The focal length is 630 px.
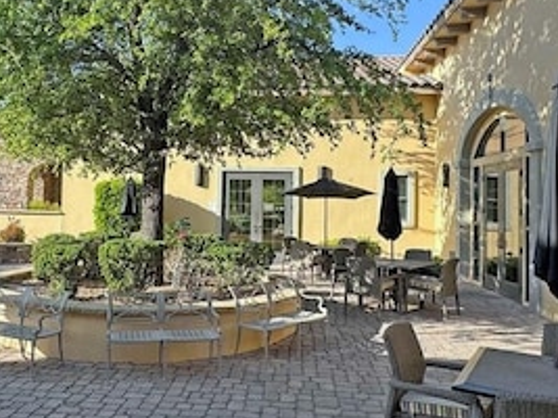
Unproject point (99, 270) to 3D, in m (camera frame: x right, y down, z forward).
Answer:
(-2.38, 0.81, 8.12)

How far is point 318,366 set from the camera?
6.89 meters

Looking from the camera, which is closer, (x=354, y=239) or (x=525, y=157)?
(x=525, y=157)

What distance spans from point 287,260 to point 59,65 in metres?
9.08

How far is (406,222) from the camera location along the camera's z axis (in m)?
16.7

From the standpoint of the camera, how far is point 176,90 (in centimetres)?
831

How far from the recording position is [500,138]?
13154mm

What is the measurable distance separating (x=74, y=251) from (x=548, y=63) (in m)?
7.50

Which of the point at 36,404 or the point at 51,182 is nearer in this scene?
the point at 36,404

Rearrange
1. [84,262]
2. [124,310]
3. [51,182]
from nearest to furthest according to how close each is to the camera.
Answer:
[124,310] → [84,262] → [51,182]

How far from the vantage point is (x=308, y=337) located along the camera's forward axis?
827 cm

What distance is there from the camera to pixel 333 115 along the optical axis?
9827mm

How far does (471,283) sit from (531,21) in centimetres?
560

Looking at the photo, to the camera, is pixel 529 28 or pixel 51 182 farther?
pixel 51 182

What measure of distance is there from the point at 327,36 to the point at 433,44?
9.35 meters

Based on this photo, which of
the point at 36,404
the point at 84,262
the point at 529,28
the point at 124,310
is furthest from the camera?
the point at 529,28

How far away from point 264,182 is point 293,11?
32.0ft

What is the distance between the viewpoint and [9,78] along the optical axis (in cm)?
705

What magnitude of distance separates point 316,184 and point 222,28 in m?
6.16

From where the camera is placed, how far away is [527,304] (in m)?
11.3

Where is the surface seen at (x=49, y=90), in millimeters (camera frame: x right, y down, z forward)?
(-2872, -1473, 7542)

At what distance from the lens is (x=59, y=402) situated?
17.2 ft

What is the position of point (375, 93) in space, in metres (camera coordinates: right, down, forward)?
(1.22, -1.54, 8.56)
